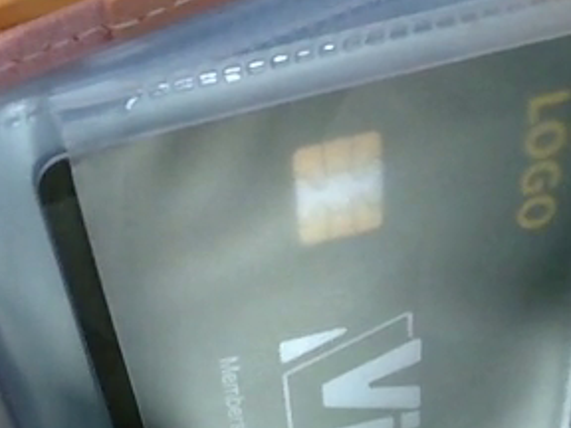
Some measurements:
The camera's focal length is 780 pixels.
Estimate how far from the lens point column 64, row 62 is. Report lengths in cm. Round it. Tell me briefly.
The z-distance from the camera to point column 64, row 62 is 7 cm.
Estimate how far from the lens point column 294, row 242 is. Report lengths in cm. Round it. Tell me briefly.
The z-distance from the camera to point column 294, row 242 is 8 cm.
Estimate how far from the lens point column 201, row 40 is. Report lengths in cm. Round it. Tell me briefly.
The z-distance from the camera to point column 201, row 40 is 7 cm.
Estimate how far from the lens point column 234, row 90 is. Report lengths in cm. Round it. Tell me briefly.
The z-distance from the camera to point column 234, row 90 is 7 cm.
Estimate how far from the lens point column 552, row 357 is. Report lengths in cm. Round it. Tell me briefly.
The z-distance from the camera to point column 552, row 357 is 10 cm.
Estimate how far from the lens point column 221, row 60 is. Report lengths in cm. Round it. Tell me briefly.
The z-distance from the camera to point column 221, row 60 is 7 cm.
